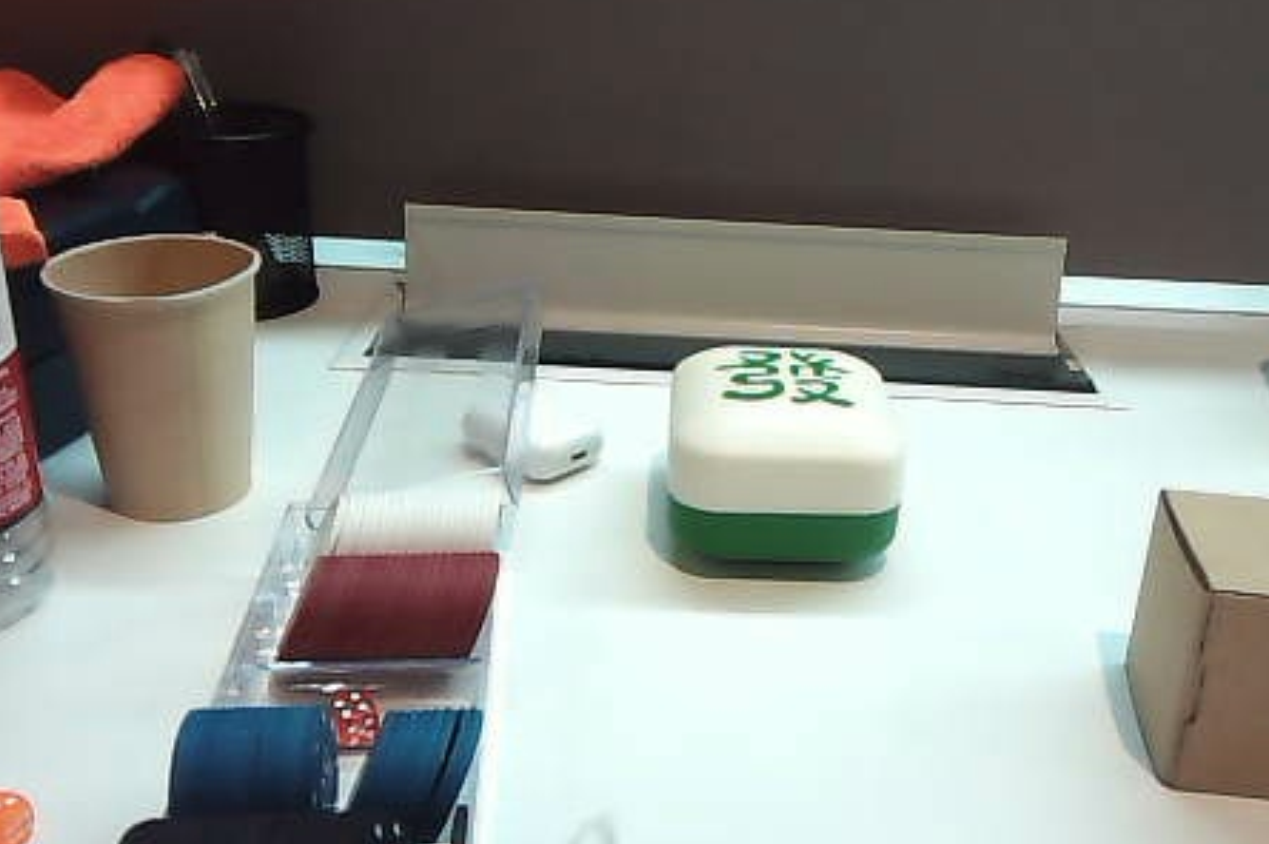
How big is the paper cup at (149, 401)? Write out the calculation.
Actual size ≈ 11.0 cm
Opposite edges: (149, 235), (149, 520)
Size in the image = 520 - 235 = 285 px
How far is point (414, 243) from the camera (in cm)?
71.6
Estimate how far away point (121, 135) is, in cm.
60.8
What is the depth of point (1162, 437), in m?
0.607
